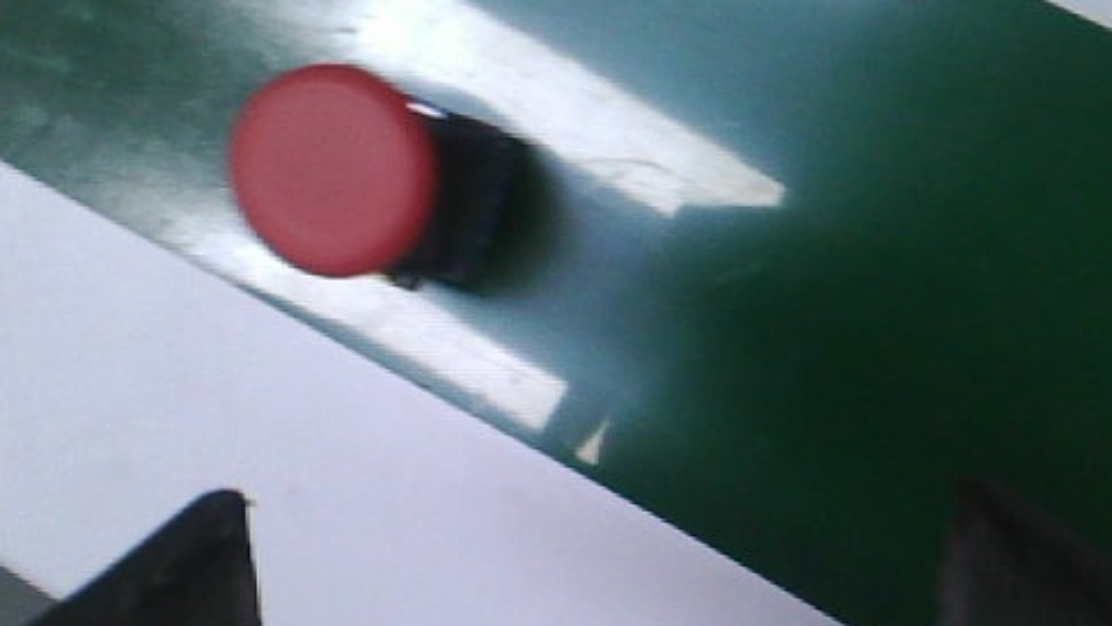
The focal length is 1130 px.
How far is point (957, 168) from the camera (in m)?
0.26
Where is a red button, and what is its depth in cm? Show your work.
Location: (333, 159)
Endpoints: (333, 65), (333, 274)
Apparent span = 274 − 65 = 209 px
Actual span ≈ 2.9 cm
Depth = focal length × actual span / apparent span = 1130 × 2.9 / 209 = 15.7 cm
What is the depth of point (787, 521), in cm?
26.2
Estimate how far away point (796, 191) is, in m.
0.26
